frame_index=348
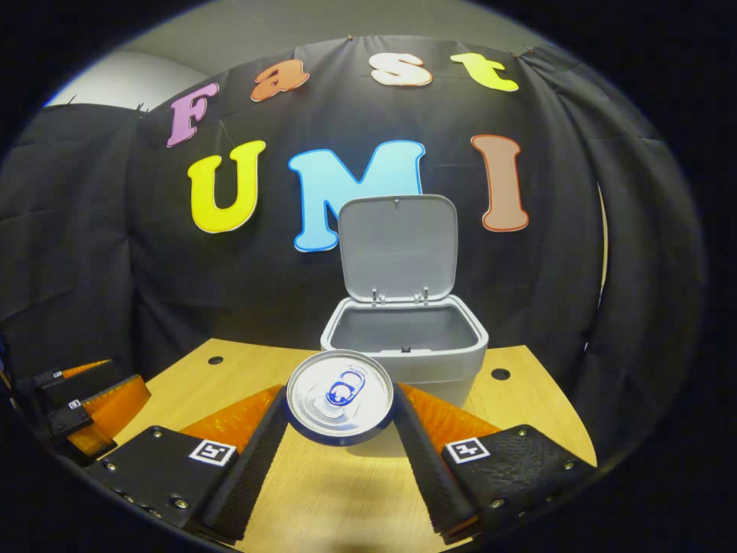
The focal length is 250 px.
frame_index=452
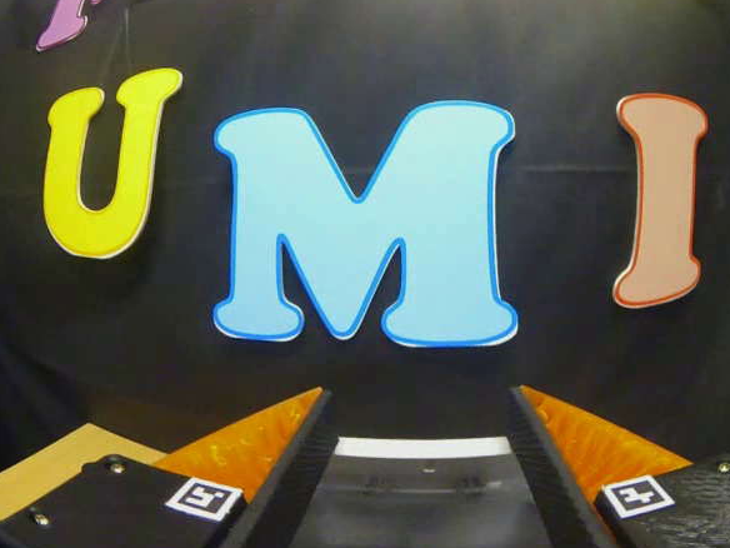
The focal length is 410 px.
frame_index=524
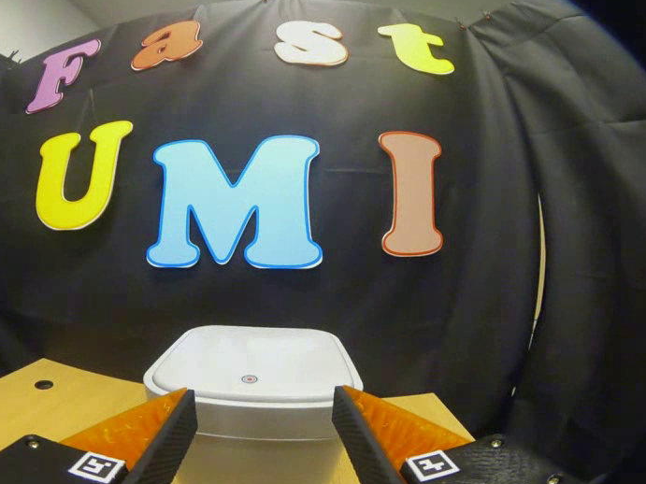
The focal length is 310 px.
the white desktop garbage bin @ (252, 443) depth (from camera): 19.4 centimeters.
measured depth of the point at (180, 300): 54.8 centimeters.
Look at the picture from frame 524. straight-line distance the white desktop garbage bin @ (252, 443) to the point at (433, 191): 61.6 centimeters.
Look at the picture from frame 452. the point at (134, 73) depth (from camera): 45.4 centimeters.
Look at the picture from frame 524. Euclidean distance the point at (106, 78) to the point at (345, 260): 84.3 centimeters.
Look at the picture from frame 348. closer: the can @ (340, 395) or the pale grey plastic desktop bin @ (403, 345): The can.
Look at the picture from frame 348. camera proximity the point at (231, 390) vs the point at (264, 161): The point at (231, 390).
